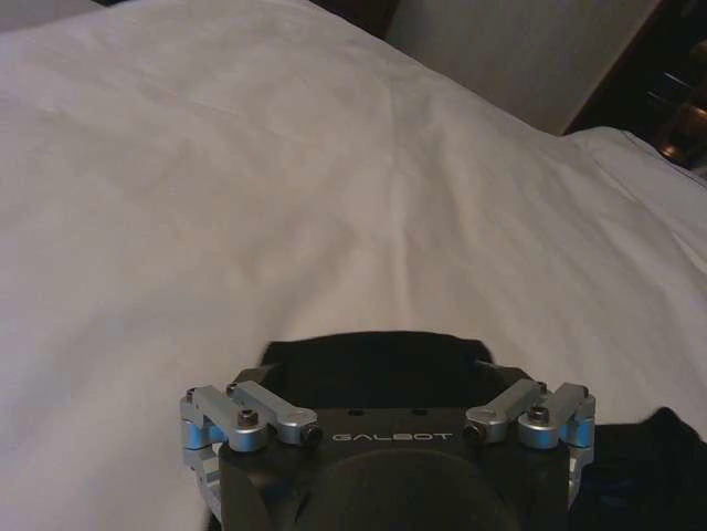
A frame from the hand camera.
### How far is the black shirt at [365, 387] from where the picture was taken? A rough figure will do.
Looks like 0.22 metres.

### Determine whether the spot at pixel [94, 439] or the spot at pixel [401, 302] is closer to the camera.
That would be the spot at pixel [94, 439].

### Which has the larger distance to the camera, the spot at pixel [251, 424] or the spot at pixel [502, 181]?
The spot at pixel [502, 181] is further away.

